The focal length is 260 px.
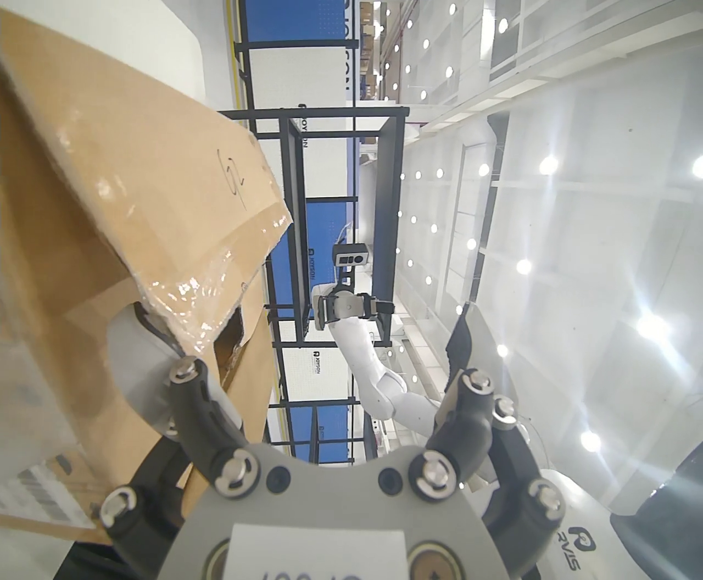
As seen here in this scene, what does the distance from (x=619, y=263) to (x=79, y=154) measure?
3416 millimetres

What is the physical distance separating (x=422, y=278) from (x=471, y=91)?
11.268 feet

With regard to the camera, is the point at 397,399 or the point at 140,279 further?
the point at 397,399

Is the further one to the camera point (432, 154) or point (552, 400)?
point (432, 154)

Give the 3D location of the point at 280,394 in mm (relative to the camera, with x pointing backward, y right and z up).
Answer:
(-3930, -838, -1497)

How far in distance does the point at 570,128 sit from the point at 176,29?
3.767m

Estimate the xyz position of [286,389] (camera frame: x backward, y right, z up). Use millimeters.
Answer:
(-3975, -755, -1429)

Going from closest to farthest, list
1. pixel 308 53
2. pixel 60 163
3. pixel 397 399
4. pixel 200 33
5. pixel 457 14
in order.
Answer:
pixel 60 163 < pixel 397 399 < pixel 200 33 < pixel 308 53 < pixel 457 14

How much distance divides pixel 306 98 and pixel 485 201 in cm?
308.9

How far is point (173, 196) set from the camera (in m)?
0.126

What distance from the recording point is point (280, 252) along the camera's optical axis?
3244 millimetres

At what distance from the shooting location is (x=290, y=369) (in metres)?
3.857

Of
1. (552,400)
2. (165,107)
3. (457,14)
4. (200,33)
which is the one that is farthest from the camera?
(457,14)

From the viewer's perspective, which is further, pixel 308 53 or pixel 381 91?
pixel 381 91

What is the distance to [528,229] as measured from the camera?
10.737ft

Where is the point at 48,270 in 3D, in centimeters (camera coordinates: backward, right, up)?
(-8.3, -9.9, 0.8)

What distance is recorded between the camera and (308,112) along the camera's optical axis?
0.722 meters

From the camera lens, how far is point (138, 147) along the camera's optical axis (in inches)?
4.15

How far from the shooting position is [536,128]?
3.027 m

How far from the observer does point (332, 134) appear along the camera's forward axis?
1.043 metres

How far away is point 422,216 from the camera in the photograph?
18.930 feet

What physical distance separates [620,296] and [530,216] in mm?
1441

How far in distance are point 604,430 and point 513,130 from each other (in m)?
3.661
